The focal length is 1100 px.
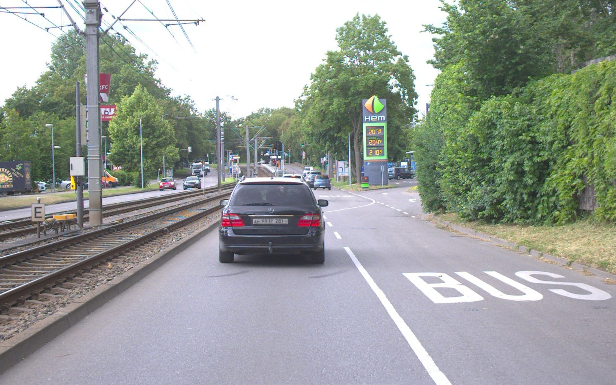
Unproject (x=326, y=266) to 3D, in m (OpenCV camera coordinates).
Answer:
(0.35, 1.28, 18.18)

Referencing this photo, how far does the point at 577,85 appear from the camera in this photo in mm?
23579

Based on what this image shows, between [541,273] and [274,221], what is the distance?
419 cm

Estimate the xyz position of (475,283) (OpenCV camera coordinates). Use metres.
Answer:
(2.39, 1.32, 15.47)

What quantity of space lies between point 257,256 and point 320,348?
7717 millimetres

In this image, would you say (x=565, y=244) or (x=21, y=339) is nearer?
(x=21, y=339)

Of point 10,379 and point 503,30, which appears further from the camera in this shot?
point 503,30

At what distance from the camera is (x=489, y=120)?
26400mm

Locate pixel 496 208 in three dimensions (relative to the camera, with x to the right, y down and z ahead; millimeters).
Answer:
(4738, 481, 27347)

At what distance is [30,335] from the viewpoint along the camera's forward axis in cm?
957

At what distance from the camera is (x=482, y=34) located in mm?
27524

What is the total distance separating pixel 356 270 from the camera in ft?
58.3

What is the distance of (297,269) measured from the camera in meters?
17.8

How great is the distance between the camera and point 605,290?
14247mm

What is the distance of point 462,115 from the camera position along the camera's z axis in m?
30.1

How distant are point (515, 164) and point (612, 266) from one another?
996cm

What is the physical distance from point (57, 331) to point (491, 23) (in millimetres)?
20849

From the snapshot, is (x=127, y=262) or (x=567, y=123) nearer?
(x=127, y=262)

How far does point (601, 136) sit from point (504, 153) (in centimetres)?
474

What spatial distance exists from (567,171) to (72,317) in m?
15.9

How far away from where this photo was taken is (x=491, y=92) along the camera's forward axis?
28.4 meters

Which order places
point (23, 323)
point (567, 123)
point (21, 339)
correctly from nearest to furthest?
point (21, 339) → point (23, 323) → point (567, 123)

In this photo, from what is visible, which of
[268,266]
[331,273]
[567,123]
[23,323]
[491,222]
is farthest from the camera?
[491,222]
